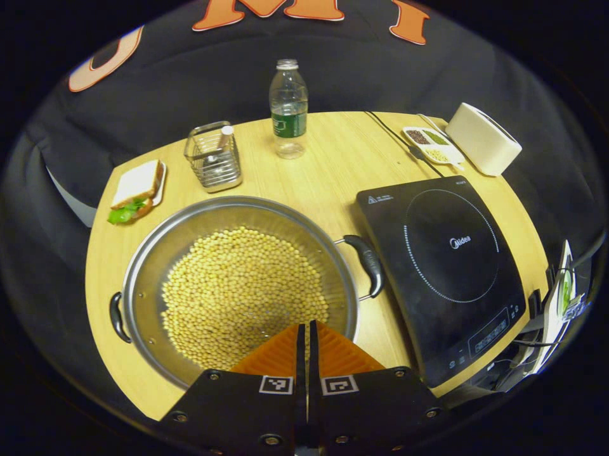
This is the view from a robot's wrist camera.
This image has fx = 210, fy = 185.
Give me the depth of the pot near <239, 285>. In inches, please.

9.6 inches

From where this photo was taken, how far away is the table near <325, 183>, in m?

0.356 meters

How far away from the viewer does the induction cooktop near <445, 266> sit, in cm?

21.7 centimeters

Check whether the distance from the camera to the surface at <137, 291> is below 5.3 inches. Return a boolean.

false

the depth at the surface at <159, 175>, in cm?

34.4 centimeters

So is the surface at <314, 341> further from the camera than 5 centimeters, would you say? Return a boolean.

true

